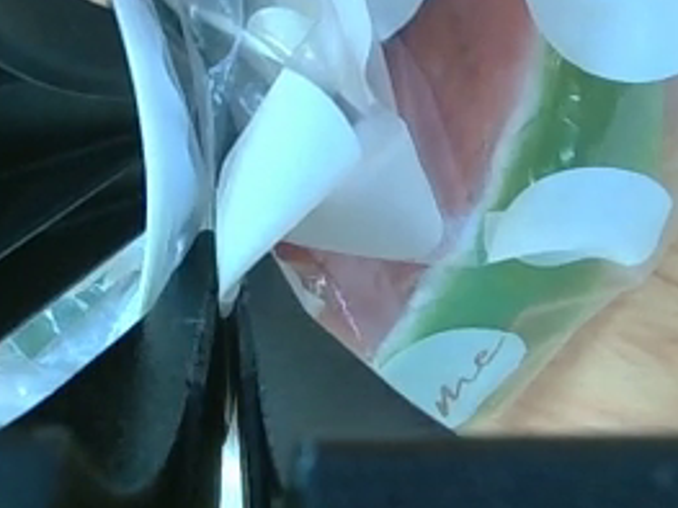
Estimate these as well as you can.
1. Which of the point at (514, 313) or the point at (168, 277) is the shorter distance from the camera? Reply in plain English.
That's the point at (168, 277).
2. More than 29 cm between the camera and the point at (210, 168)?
No.
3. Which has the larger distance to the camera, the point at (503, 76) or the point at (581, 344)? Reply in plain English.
The point at (581, 344), I'd say.
